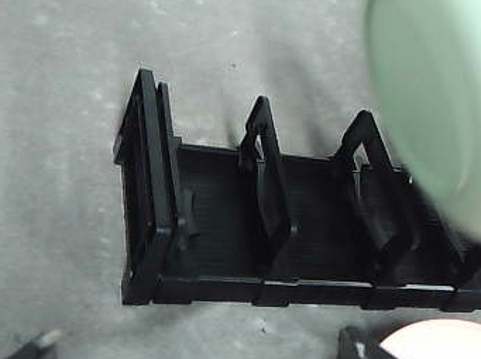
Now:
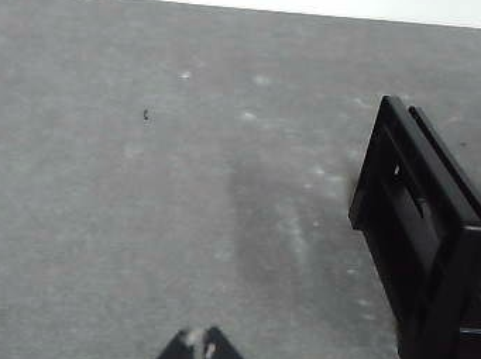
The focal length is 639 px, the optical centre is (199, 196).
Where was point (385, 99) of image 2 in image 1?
[141, 71]
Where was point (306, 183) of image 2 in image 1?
[82, 110]
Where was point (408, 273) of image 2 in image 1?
[135, 229]
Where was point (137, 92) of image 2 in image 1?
out of view
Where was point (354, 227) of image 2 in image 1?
[115, 162]
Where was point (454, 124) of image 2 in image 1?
[233, 40]
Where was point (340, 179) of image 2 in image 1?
[114, 106]
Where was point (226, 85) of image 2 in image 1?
out of view
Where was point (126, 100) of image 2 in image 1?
out of view
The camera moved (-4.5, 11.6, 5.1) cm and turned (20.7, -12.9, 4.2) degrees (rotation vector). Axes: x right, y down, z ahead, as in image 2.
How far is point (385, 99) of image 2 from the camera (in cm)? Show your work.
Match in image 1: (141, 71)
Lens distortion: small
With the camera's turn undone = (141, 71) rotated by (-20.7, 12.9, -4.2) degrees = (287, 304)
Parallax in y = 304 − 99 = 205 px
Pixels from centre = 304 − 196 = 108 px
Depth = (focal length × move down − pixels from centre × move ahead) / parallax = (639 × 11.6 − 108 × 5.1) / 205 = (7412.4 − 550.8) / 205 = 6861.6 / 205 = 33.5 cm
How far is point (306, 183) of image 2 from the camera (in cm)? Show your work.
Match in image 1: (82, 110)
Lens distortion: small
With the camera's turn undone = (82, 110) rotated by (-20.7, 12.9, -4.2) degrees = (230, 348)
Parallax in y = 348 − 183 = 165 px
Pixels from centre = 348 − 196 = 152 px
Depth = (focal length × move down − pixels from centre × move ahead) / parallax = (639 × 11.6 − 152 × 5.1) / 165 = (7412.4 − 775.2) / 165 = 6637.2 / 165 = 40.2 cm
